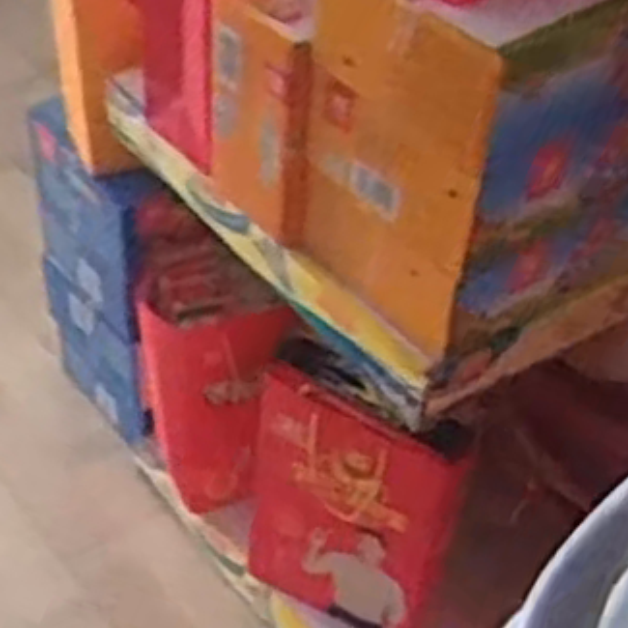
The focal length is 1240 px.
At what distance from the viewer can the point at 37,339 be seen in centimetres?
190.5

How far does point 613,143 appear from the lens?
1035 millimetres

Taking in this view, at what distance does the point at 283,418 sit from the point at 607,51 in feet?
1.978

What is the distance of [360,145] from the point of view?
39.78 inches

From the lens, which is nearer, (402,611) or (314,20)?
(314,20)

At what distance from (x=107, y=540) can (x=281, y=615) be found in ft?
1.095

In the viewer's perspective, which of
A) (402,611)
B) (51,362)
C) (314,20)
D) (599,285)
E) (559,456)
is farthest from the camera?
(51,362)

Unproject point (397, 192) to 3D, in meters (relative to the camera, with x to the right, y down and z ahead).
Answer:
(0.065, -0.095, 0.996)

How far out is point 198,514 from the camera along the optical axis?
1687mm

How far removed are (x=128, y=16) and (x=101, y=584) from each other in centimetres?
79.1

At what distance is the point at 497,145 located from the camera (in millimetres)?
929

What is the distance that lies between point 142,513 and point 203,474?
0.509 feet

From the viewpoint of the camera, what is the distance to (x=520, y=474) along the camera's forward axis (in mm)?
1337

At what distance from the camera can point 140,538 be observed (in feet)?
5.630

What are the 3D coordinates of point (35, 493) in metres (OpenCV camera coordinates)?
(-0.400, 0.257, 1.758)

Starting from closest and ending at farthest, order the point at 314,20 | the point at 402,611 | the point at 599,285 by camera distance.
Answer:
1. the point at 314,20
2. the point at 599,285
3. the point at 402,611

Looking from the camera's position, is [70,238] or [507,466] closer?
[507,466]

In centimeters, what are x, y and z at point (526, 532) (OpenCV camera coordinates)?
(24.1, 24.7, 140.7)

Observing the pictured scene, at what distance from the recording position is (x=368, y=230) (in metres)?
1.046

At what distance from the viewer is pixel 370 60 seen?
95.7 cm

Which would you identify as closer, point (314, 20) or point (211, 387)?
point (314, 20)

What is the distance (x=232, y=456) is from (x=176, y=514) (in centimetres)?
17.3

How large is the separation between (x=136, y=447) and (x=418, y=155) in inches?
36.38
